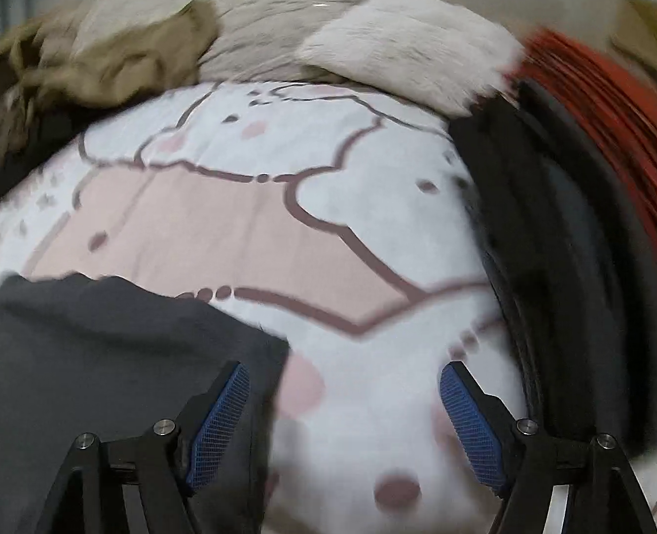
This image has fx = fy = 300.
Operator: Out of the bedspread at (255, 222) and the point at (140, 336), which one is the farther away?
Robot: The bedspread at (255, 222).
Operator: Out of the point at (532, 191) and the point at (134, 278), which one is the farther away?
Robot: The point at (134, 278).
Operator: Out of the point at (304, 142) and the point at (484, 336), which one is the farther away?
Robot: The point at (304, 142).
